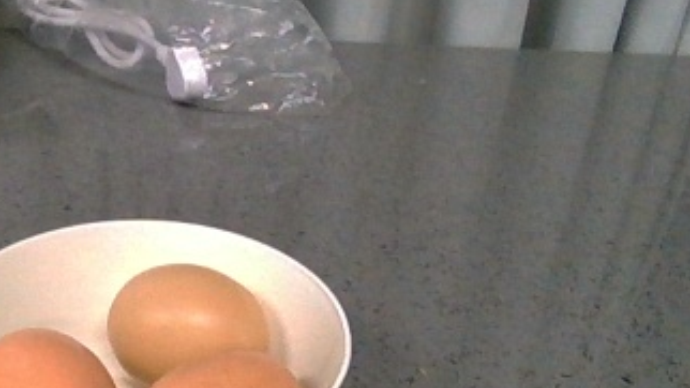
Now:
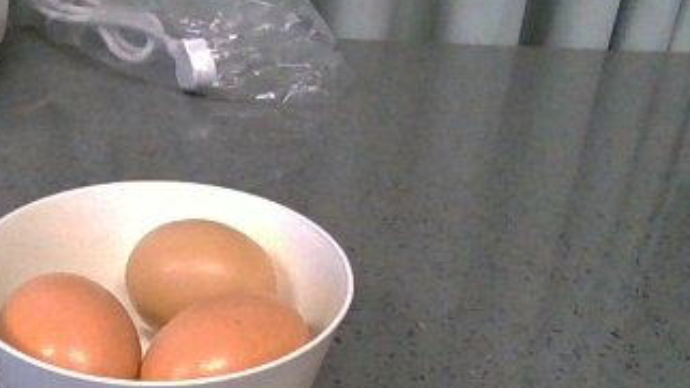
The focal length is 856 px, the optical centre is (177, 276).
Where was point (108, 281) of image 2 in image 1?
[88, 335]
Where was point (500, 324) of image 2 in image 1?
[505, 369]
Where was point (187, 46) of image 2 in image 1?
[177, 54]
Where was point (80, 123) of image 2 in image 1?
[65, 137]
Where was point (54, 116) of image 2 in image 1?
[39, 130]
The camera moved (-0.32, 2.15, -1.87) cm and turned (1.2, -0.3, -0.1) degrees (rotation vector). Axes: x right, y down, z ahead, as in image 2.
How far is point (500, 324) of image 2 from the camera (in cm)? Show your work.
Same point in image 1: (505, 369)
Lens distortion: small
With the camera's turn undone = (505, 369) rotated by (-1.2, 0.3, 0.1) degrees = (511, 388)
Parallax in y = 388 - 324 = 64 px
Pixels from centre = 388 - 276 = 112 px
Depth = (focal length * move down - pixels from centre * move ahead) / parallax = (856 * 2.15 - 112 * (-1.87)) / 64 = (1840.4 - (-209.44)) / 64 = 2049.84 / 64 = 32.0 cm
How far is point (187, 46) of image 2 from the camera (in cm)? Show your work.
Same point in image 1: (177, 54)
Lens distortion: small
With the camera's turn undone = (177, 54) rotated by (-1.2, 0.3, 0.1) degrees = (182, 73)
Parallax in y = 73 - 46 = 27 px
Pixels from centre = 73 - 276 = -203 px
Depth = (focal length * move down - pixels from centre * move ahead) / parallax = (856 * 2.15 - (-203) * (-1.87)) / 27 = (1840.4 - 379.61) / 27 = 1460.79 / 27 = 54.1 cm
